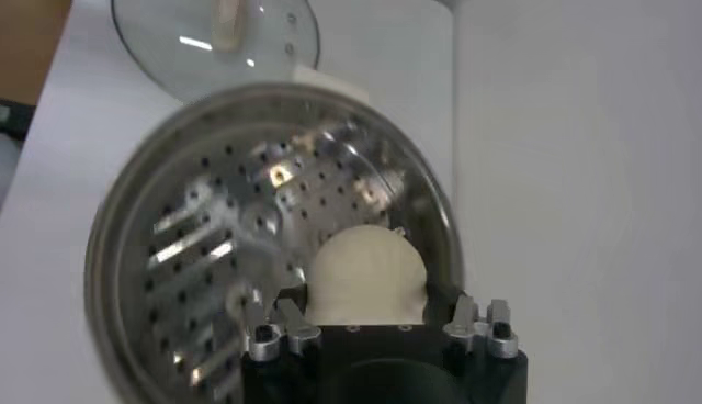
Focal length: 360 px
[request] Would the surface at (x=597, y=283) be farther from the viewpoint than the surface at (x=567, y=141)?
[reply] Nope.
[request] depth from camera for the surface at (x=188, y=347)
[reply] Close to 11.6 inches.
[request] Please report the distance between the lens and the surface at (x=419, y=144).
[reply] 24.7 inches, roughly.
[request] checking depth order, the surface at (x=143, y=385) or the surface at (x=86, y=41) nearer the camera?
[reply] The surface at (x=143, y=385) is nearer.
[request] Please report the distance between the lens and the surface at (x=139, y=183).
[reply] The surface at (x=139, y=183) sits about 10.8 inches away.
